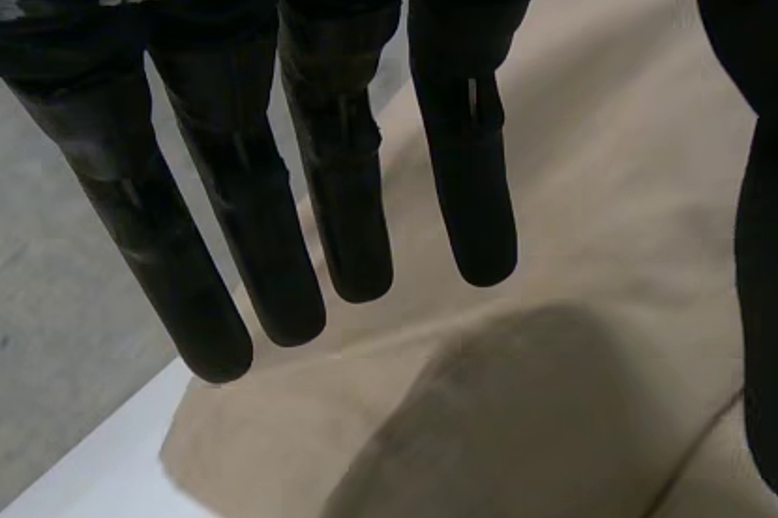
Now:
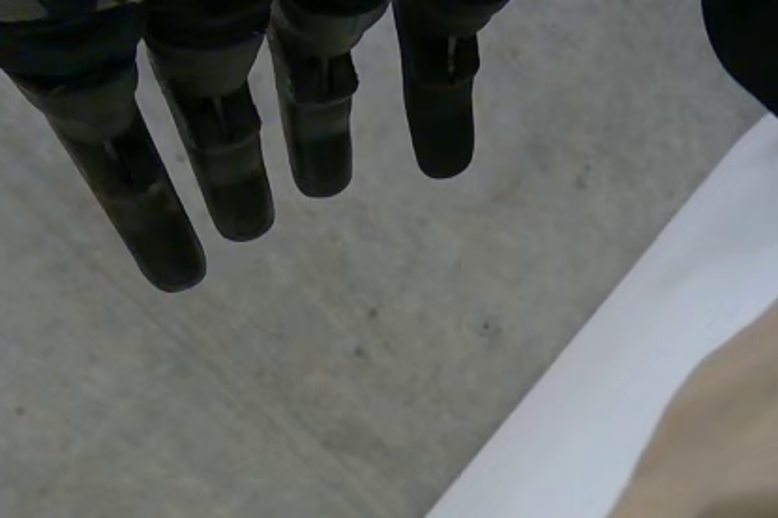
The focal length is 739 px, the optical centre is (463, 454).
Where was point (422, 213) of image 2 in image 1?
out of view
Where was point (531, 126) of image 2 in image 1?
out of view
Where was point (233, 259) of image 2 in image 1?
out of view
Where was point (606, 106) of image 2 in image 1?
out of view
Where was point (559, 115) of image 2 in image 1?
out of view
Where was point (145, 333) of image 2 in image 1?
out of view
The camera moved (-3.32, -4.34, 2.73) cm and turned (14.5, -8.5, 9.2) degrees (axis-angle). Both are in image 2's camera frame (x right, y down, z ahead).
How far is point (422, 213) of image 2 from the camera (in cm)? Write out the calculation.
In image 1: out of view, so can't triangulate
Depth by eye ~ 72.7 cm
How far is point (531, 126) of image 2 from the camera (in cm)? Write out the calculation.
In image 1: out of view, so can't triangulate
Depth by eye ~ 77.7 cm
